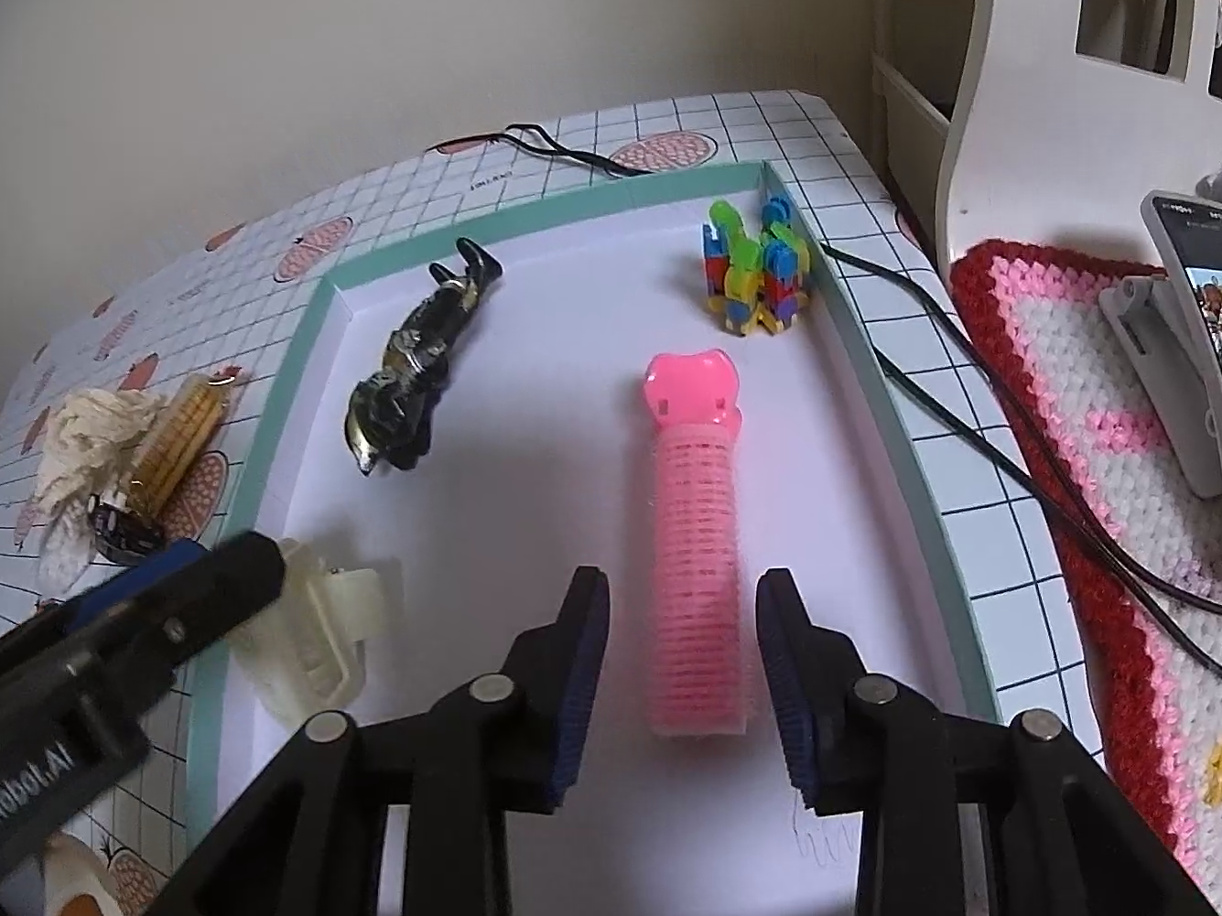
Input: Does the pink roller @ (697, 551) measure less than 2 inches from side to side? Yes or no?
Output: yes
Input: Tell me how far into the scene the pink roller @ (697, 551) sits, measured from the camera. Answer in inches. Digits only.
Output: 5.3
